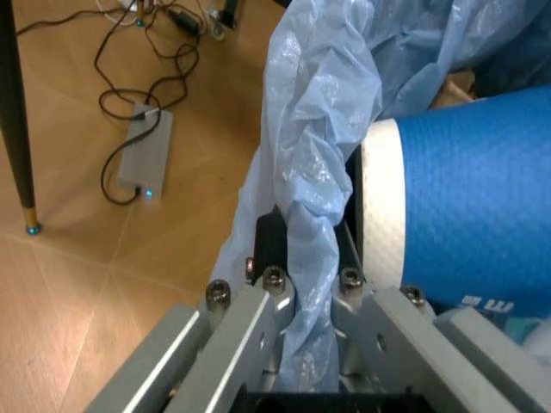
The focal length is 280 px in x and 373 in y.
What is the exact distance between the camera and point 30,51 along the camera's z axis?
961 millimetres

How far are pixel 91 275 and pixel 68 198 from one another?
0.199 m

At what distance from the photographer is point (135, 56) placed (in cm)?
112.0

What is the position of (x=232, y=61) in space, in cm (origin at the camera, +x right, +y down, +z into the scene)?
(-19.5, -52.3, 133.1)

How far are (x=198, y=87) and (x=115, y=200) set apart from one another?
50.6 cm

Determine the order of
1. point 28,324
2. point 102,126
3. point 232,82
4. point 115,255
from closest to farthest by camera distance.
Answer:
point 28,324 < point 115,255 < point 102,126 < point 232,82

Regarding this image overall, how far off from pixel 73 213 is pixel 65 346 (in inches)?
11.19

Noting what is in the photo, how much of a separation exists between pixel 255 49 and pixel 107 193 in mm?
901

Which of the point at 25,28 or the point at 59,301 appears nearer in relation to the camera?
the point at 59,301

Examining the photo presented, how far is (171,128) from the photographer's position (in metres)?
1.065

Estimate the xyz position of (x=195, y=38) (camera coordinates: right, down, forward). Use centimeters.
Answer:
(-36.0, -58.8, 129.0)

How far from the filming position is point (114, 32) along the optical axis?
44.20 inches

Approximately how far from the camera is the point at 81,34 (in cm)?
106.0

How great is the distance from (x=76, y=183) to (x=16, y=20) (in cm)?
53.9

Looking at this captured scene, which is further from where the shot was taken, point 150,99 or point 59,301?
point 150,99

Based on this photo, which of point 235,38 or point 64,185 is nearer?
point 64,185

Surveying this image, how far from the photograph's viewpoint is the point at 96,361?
730mm

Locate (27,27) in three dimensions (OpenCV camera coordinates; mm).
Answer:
(-872, -481, 986)

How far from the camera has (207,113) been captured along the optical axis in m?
1.161

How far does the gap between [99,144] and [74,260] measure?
30.5 cm

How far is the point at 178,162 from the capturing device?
1026 millimetres

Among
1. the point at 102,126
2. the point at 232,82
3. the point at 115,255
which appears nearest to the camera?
the point at 115,255

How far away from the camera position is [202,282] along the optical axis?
0.901 meters
